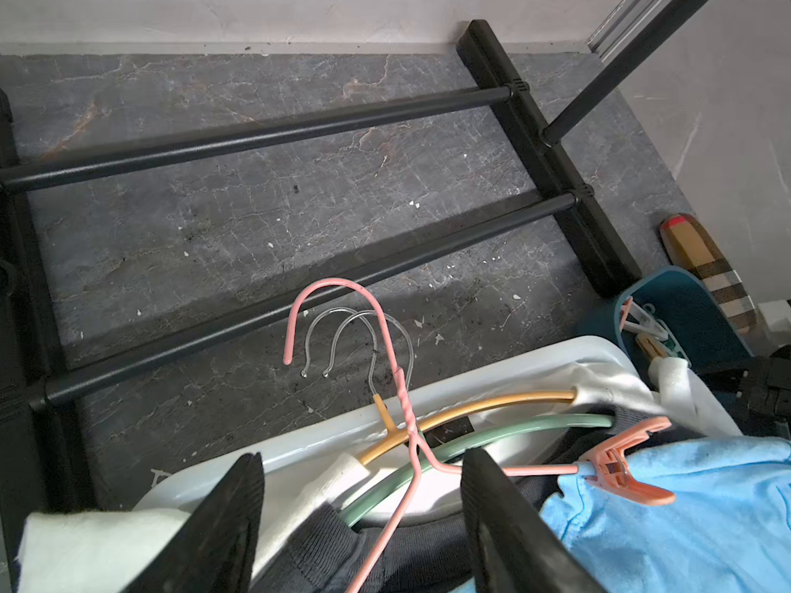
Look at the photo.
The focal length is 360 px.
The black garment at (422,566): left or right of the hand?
Right.
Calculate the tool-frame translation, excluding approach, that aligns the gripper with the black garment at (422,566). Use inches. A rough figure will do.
Right 1 inch / down 5 inches.
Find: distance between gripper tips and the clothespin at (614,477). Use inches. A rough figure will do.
7 inches.
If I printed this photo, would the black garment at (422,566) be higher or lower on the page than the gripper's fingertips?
The black garment at (422,566) is lower in the photo.
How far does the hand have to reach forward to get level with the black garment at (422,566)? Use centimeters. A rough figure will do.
4 centimeters.
